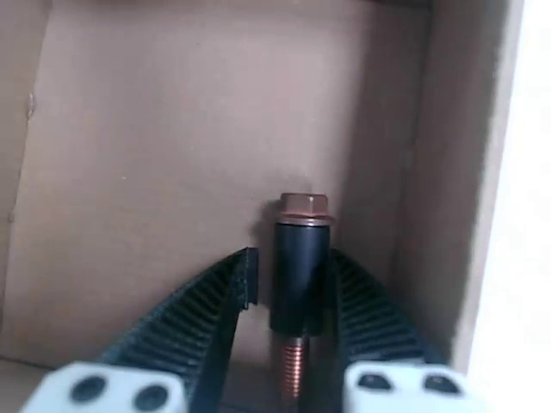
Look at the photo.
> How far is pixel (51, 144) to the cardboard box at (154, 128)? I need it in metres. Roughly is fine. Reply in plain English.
Between pixel (51, 144) and the cardboard box at (154, 128), the distance is 0.04 metres.
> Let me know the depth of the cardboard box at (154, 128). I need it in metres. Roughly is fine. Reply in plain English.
The z-distance from the camera to the cardboard box at (154, 128) is 0.15 metres.
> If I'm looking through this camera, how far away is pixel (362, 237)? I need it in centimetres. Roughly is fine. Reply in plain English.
The estimated depth of pixel (362, 237) from the camera is 14 centimetres.
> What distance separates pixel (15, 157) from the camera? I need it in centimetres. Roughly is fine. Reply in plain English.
The distance from the camera to pixel (15, 157) is 15 centimetres.
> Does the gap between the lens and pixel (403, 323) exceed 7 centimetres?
Yes.
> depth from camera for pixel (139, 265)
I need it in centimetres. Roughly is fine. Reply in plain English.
The camera is separated from pixel (139, 265) by 15 centimetres.
